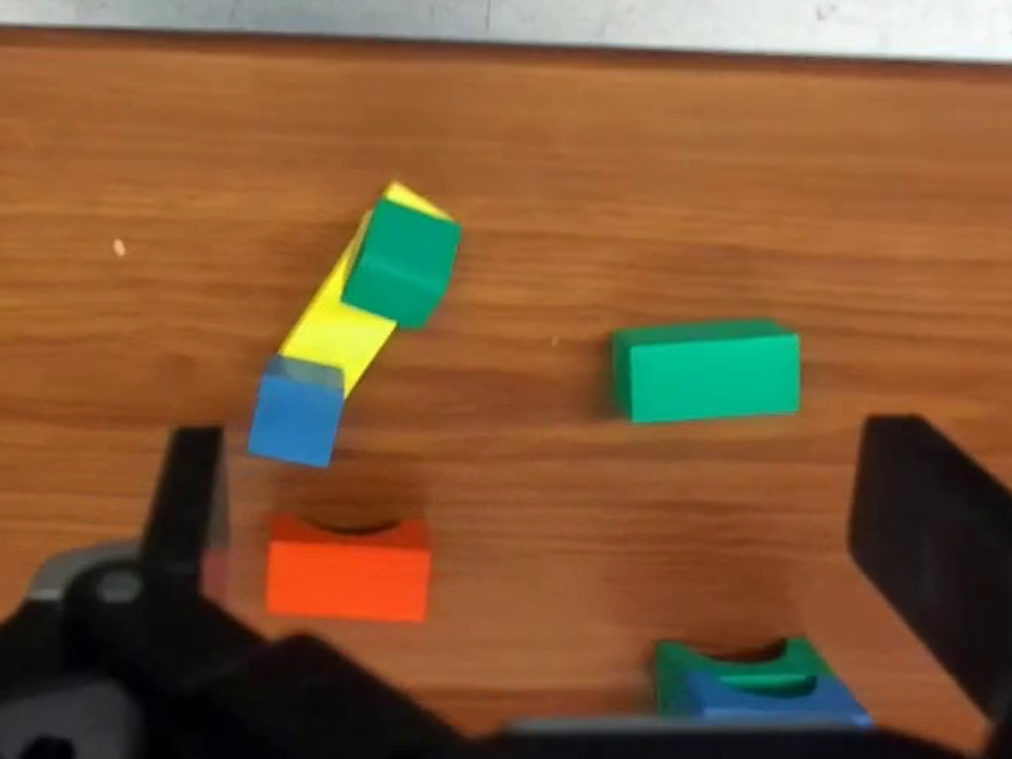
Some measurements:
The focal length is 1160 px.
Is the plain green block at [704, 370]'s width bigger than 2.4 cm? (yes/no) yes
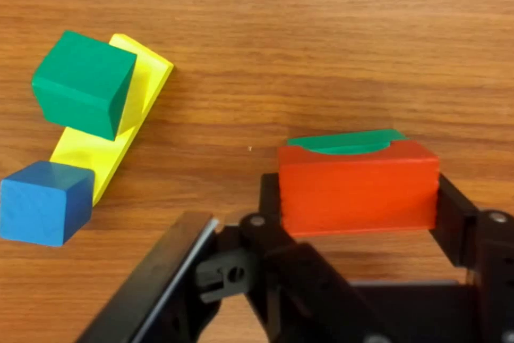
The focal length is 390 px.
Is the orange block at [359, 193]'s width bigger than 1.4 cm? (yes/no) yes
